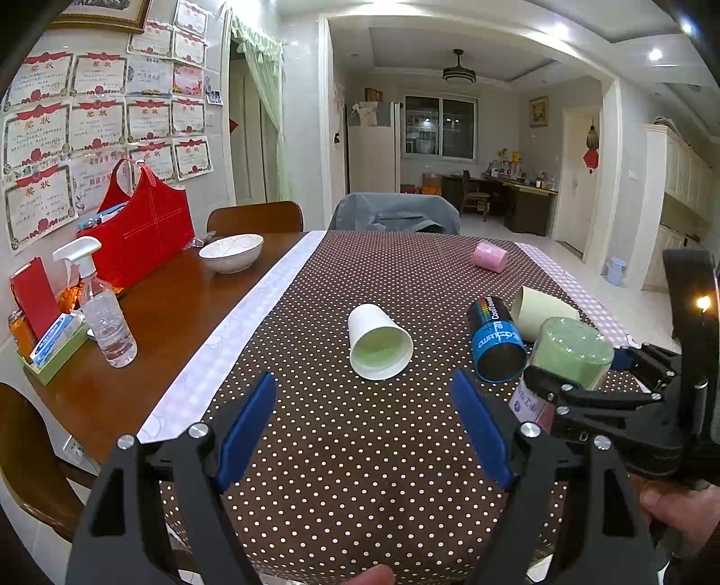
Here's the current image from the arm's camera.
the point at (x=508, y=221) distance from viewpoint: 364.4 cm
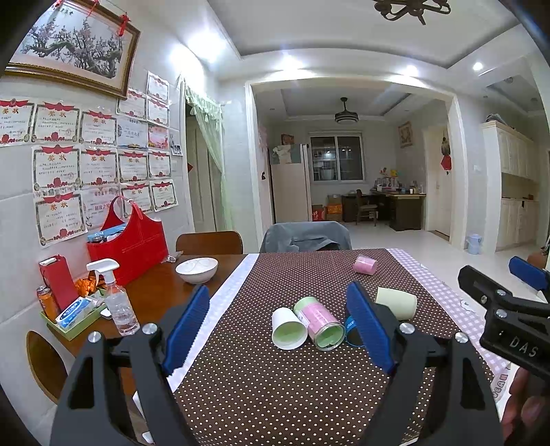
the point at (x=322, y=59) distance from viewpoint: 186.8 cm
